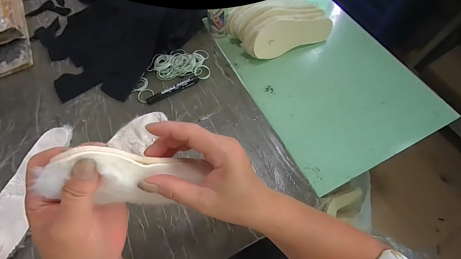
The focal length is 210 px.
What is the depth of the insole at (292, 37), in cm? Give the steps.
Edges: (253, 48), (331, 21)
Real span across the line of sight: about 25.3 cm
Span in pixels = sqrt((331 - 253)^2 + (48 - 21)^2) = 83 px
Depth = focal length * real span / span in pixels = 210 * 25.3 / 83 = 64.0 cm
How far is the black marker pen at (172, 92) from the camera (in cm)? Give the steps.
Edges: (146, 102), (198, 77)
Real span across the line of sight: about 15.1 cm
Span in pixels = sqrt((198 - 146)^2 + (102 - 77)^2) = 58 px
Depth = focal length * real span / span in pixels = 210 * 15.1 / 58 = 54.7 cm
